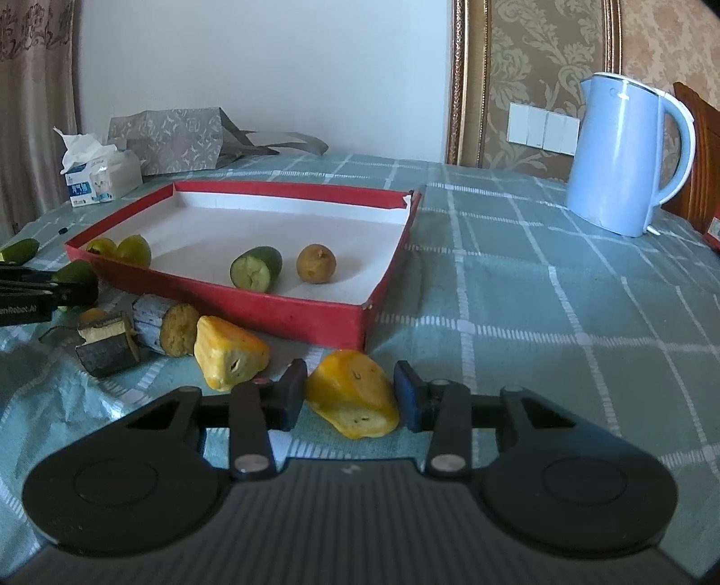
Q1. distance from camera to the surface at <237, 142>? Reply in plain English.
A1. It's roughly 592mm from the lens.

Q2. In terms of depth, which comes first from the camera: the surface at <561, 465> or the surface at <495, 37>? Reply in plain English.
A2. The surface at <561, 465> sits closer.

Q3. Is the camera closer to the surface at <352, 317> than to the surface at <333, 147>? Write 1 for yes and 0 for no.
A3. 1

